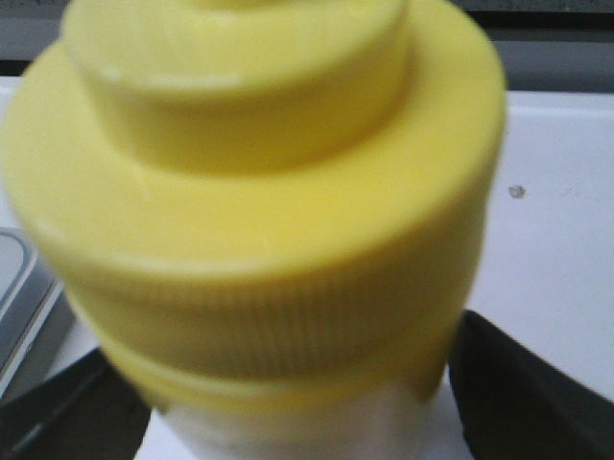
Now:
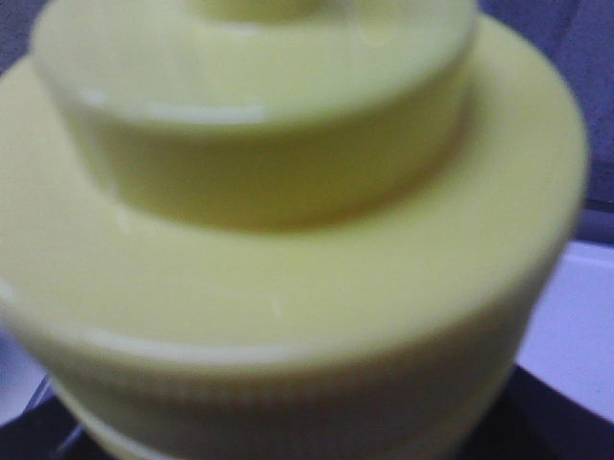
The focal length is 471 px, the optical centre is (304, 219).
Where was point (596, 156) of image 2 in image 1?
out of view
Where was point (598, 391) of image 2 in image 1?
out of view
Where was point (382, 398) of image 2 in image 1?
on the gripper
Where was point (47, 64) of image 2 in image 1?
moved
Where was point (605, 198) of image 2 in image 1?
out of view
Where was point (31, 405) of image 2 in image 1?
out of view
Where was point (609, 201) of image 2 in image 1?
out of view
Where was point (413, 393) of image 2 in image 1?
on the gripper
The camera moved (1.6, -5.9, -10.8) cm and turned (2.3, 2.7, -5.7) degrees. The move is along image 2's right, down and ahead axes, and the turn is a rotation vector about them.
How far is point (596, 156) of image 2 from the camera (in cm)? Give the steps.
In image 1: out of view, so can't triangulate
Depth ≈ 36.2 cm
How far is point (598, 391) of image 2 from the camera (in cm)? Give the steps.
In image 1: out of view, so can't triangulate
Depth ≈ 33.3 cm
